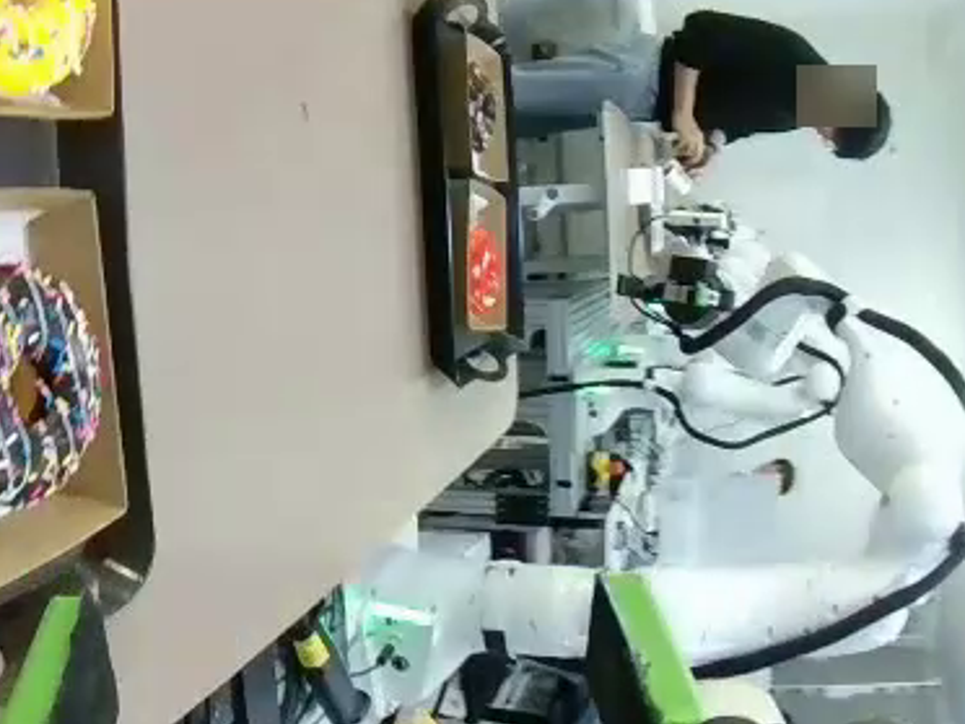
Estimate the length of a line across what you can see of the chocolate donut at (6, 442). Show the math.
True size ≈ 8.9 cm
Edges: (1, 265), (1, 504)
Size in the image = 504 - 265 = 239 px
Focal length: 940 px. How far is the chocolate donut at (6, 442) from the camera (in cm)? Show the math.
Distance from the camera = focal length × true size / size in the image = 940 × 8.9 / 239 = 35.0 cm
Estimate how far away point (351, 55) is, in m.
0.730
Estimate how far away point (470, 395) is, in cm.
99.9
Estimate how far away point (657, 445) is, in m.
3.107
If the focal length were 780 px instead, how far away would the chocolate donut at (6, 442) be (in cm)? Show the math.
Distance from the camera = focal length × true size / size in the image = 780 × 8.9 / 239 = 29.0 cm
